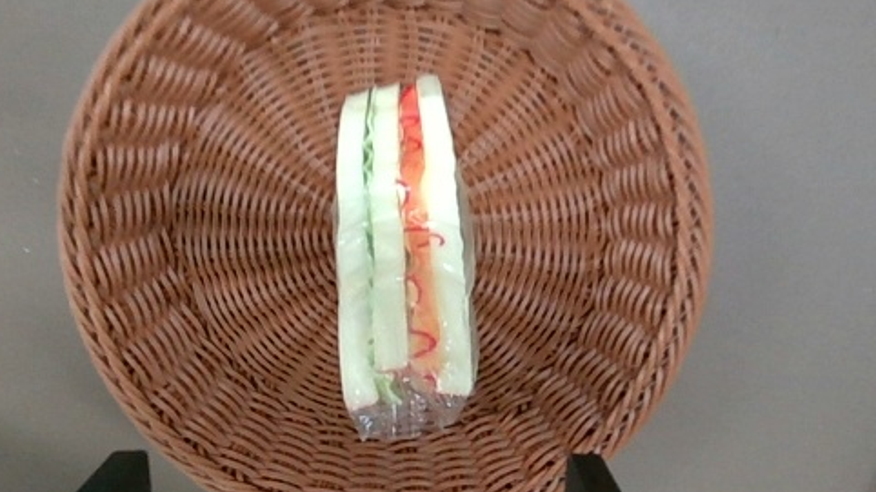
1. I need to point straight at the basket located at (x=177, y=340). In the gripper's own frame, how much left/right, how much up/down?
0.108 m to the left / 0.032 m down
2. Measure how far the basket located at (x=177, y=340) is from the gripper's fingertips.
0.223 m
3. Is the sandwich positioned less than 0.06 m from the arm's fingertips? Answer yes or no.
no
